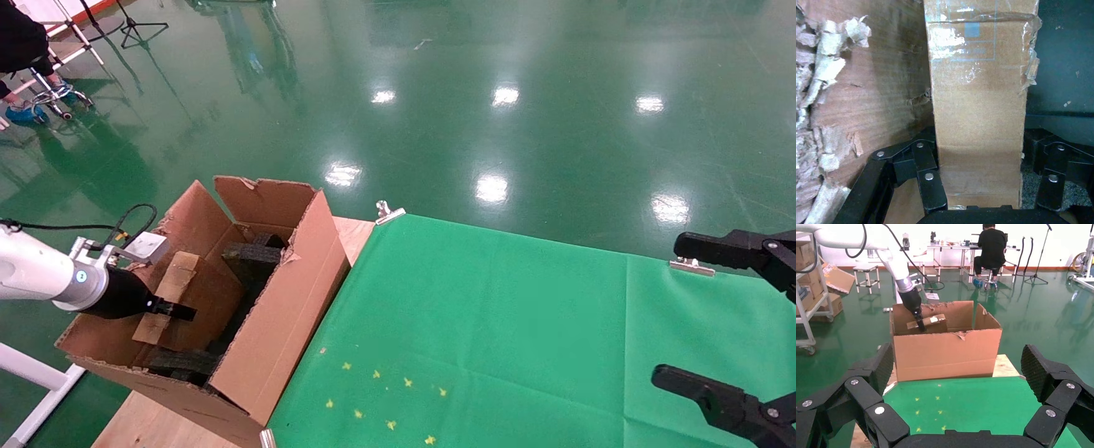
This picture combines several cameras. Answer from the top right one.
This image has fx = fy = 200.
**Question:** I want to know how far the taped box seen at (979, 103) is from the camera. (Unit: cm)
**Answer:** 11.1

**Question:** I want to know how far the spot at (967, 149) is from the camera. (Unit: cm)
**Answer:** 12.0

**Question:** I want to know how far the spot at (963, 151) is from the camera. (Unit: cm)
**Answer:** 12.1

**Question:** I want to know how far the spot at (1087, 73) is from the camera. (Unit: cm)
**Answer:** 26.9

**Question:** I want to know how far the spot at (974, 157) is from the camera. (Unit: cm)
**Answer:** 12.1

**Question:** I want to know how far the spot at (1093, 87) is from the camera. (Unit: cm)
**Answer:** 26.9

